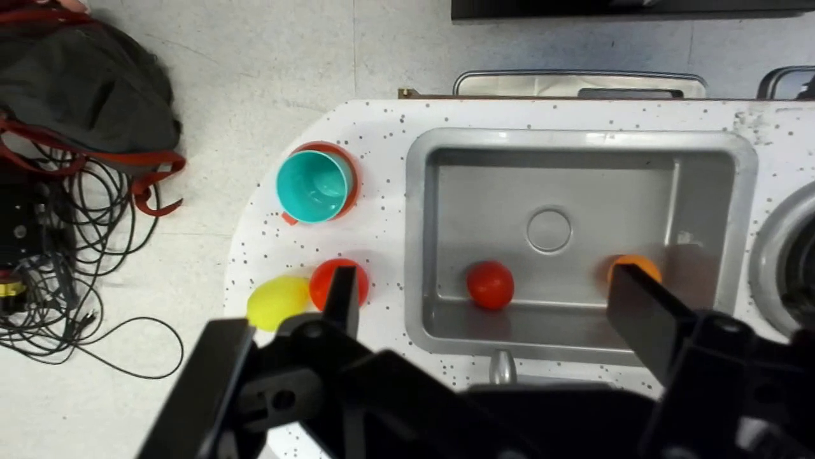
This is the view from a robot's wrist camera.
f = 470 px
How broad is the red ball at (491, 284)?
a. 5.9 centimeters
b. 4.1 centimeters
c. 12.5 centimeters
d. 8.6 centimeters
b
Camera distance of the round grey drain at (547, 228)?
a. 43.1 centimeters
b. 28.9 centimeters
a
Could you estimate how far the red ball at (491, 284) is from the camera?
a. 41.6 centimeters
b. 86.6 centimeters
a
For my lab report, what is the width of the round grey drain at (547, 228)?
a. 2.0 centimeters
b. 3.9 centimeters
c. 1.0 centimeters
b
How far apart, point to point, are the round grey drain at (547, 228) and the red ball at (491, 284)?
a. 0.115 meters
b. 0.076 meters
b
